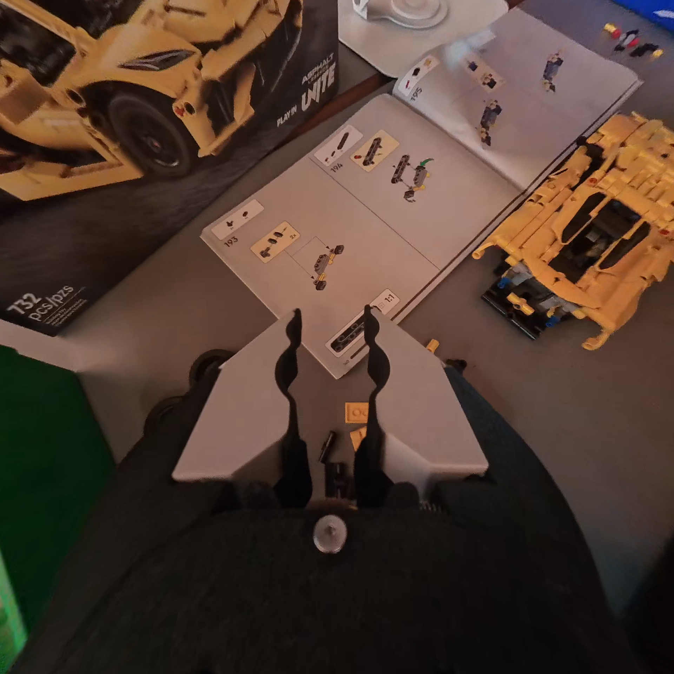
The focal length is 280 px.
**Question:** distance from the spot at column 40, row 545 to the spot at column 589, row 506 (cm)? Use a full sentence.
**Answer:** The distance from the spot at column 40, row 545 to the spot at column 589, row 506 is 34.1 centimeters.

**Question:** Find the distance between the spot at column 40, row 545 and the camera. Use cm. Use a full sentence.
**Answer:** The distance between the lens and the spot at column 40, row 545 is 12.9 centimeters.

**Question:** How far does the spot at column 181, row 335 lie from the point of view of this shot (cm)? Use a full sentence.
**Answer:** From the viewpoint of this photo, the spot at column 181, row 335 is 24.5 centimeters away.

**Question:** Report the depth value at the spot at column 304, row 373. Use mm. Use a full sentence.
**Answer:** The z-distance from the camera to the spot at column 304, row 373 is 239 millimeters.

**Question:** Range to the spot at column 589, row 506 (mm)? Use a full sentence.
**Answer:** In camera coordinates, the spot at column 589, row 506 has a depth of 216 millimeters.

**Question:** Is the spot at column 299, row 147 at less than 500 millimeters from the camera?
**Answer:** Yes

